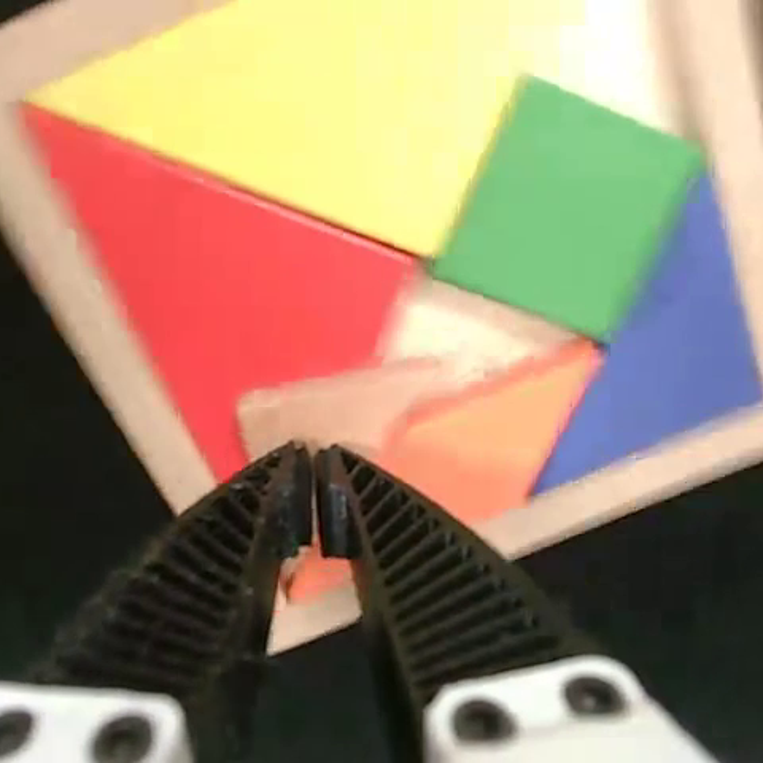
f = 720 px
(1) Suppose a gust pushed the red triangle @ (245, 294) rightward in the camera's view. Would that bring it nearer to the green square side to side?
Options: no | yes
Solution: yes
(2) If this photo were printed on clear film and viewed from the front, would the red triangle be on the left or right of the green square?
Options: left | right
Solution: left
